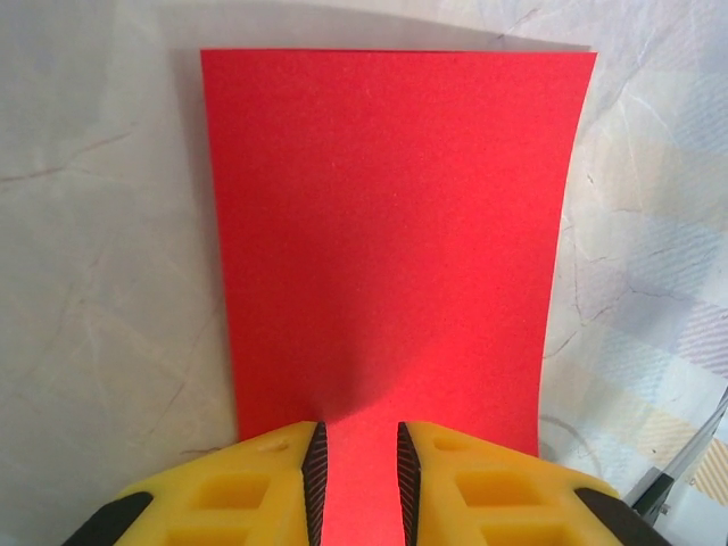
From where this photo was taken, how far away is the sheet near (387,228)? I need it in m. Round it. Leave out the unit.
0.08
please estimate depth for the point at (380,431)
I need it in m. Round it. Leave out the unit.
0.10
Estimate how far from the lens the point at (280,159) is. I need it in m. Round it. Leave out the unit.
0.07
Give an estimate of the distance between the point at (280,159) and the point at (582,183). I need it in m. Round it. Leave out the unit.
0.10
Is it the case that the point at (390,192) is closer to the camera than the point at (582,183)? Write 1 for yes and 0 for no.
1
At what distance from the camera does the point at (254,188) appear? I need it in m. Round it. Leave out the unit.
0.06
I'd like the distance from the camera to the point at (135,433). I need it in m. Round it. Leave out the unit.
0.07
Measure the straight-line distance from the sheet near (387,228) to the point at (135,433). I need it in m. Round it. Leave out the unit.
0.05
